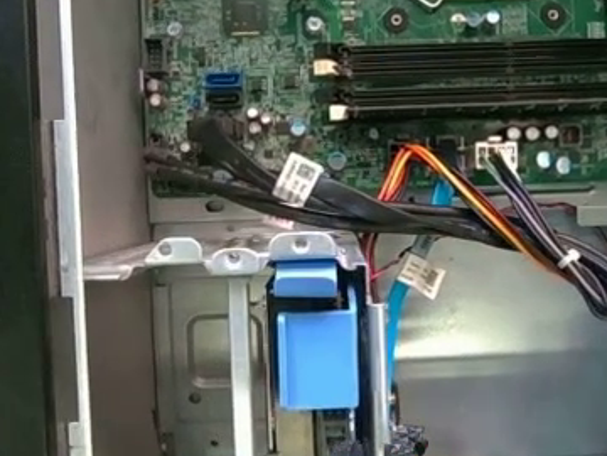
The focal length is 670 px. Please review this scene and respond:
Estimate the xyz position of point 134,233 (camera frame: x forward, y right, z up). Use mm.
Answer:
(297, -74, -2)

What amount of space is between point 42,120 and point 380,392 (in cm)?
11.6

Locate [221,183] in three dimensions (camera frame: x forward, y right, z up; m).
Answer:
(0.264, -0.032, 0.018)

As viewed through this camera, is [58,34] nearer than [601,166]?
Yes

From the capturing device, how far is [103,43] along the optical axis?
0.845ft

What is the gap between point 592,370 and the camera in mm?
336

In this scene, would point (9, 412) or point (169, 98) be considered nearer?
point (9, 412)

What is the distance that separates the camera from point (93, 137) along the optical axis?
24.0 centimetres

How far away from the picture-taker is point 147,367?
323 millimetres

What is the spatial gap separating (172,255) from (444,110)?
16.3cm

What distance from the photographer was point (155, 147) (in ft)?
1.028

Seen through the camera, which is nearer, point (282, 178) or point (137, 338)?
point (282, 178)

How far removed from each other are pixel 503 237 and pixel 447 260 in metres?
0.072

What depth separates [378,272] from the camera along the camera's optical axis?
0.259 meters

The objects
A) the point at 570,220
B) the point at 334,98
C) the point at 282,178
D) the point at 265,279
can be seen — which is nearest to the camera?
the point at 265,279

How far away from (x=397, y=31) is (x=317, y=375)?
0.629 feet

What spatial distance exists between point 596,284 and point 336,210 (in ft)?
0.352

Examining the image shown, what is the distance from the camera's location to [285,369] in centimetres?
17.9

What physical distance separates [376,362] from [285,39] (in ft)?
0.592

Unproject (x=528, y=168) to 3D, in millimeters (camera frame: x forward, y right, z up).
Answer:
(314, 108, 29)

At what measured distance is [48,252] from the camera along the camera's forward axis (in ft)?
0.548

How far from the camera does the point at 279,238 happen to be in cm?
17.8

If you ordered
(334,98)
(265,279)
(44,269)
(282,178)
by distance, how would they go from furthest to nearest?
(334,98)
(282,178)
(265,279)
(44,269)
